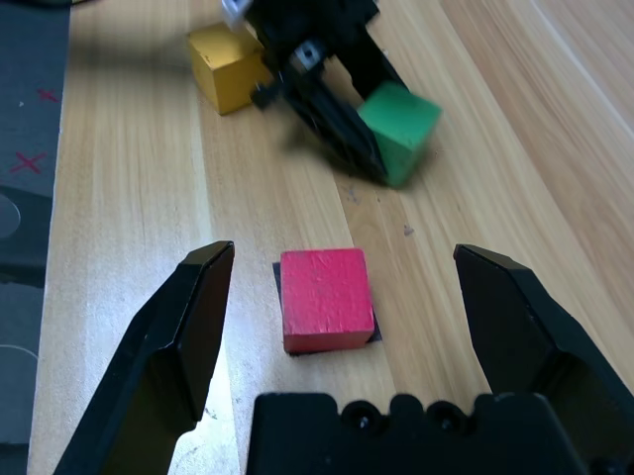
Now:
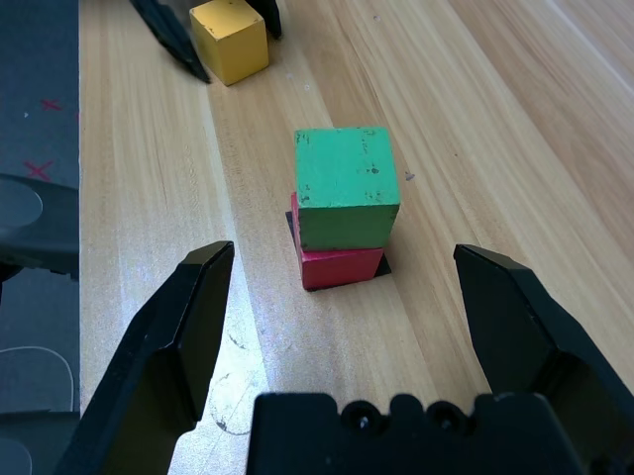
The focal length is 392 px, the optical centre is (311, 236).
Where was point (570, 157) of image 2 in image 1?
[578, 220]
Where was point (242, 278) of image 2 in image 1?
hidden
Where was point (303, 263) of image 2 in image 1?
[285, 336]
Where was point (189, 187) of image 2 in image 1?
[171, 227]
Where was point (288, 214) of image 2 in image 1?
[276, 265]
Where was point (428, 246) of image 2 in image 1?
[423, 312]
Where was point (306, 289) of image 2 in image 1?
[288, 353]
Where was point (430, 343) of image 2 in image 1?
hidden
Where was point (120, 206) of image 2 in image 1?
[94, 244]
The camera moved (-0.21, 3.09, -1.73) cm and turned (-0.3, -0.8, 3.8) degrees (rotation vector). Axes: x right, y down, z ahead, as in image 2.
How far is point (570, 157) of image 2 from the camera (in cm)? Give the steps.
In image 1: (578, 220)
Lens distortion: small
Without the rotation = (578, 220) rotated by (0.3, 0.8, -3.8) degrees = (584, 200)
Disparity in y = 200 − 157 = 43 px
Pixels from centre = 200 − 236 = -36 px
Depth = (focal length × move down − pixels from centre × move ahead) / disparity = (392 × 3.09 − (-36) × (-1.73)) / 43 = (1211.28 − 62.28) / 43 = 1149 / 43 = 26.7 cm
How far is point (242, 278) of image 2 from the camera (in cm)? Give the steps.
In image 1: hidden, so can't triangulate
Depth by eye ≈ 22.5 cm
